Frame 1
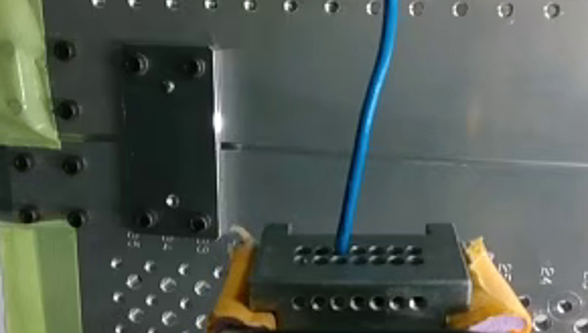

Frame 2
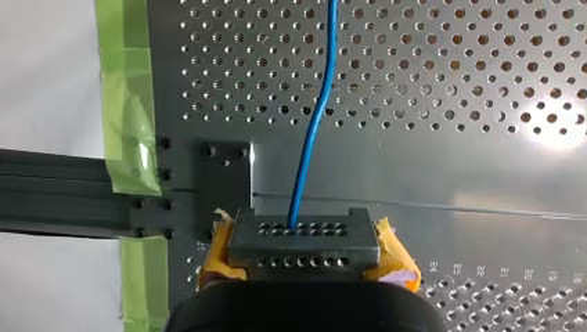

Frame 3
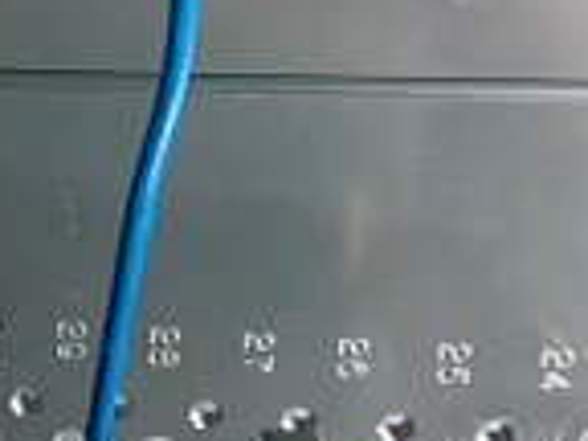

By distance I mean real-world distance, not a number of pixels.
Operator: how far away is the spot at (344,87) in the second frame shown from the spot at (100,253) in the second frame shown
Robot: Roughly 29.5 centimeters
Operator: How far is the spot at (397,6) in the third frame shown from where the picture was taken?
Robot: Roughly 24.7 centimeters
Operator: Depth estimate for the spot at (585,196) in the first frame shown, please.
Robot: Roughly 27.8 centimeters
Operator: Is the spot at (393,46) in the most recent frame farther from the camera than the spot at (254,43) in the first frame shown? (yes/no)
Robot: No
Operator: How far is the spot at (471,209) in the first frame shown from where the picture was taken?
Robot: Roughly 29.4 centimeters
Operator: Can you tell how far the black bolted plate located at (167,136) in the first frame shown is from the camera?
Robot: Roughly 32.3 centimeters
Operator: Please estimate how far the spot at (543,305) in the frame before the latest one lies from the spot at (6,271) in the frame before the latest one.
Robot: Roughly 53.7 centimeters
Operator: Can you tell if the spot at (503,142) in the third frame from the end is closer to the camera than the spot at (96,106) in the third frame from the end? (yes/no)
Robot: Yes
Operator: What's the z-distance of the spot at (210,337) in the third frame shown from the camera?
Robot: Roughly 25.9 centimeters
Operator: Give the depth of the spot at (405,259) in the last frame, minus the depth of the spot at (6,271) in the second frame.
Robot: -19.5 centimeters
